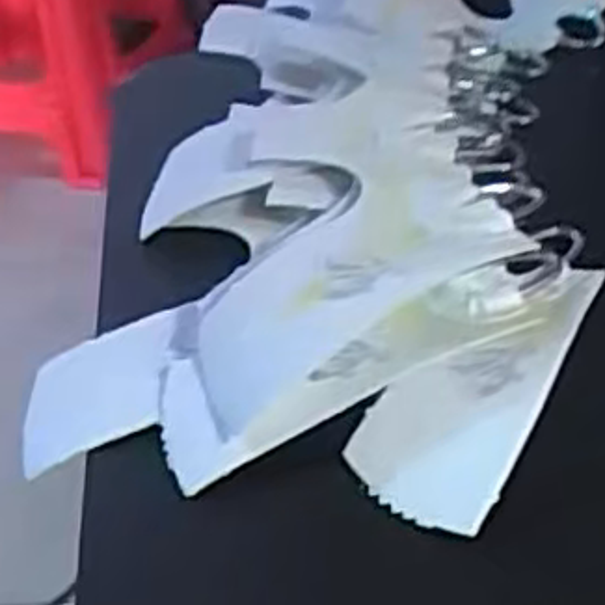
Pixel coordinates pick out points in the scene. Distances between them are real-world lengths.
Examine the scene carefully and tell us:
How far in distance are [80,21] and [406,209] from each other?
1.14 meters

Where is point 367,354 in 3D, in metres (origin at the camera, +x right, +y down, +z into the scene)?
(0.016, 0.013, 0.287)

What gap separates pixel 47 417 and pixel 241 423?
0.06 metres

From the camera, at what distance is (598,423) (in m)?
0.33

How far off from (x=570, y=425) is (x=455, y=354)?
52 millimetres

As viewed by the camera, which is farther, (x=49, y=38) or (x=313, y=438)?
(x=49, y=38)

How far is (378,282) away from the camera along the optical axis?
0.29 metres

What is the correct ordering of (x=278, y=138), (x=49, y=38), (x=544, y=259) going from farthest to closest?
(x=49, y=38) → (x=278, y=138) → (x=544, y=259)

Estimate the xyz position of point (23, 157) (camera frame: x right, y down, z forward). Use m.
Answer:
(-0.356, -0.185, 1.516)

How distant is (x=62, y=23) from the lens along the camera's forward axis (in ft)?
4.55

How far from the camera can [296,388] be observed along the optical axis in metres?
0.28

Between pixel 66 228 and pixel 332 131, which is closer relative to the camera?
pixel 332 131

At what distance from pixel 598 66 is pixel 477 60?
5.4cm

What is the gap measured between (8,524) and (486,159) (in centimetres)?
99.2

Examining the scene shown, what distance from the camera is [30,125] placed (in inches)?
58.50

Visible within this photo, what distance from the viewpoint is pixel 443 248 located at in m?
0.30

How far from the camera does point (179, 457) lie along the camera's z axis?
0.930 ft

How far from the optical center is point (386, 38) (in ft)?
1.19

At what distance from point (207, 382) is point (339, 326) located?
0.04 m

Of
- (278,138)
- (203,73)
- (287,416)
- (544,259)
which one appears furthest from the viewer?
(203,73)

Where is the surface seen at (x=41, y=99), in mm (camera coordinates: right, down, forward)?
(-319, -248, 1462)

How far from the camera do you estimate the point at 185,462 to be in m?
0.28

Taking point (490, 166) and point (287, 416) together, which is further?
point (490, 166)
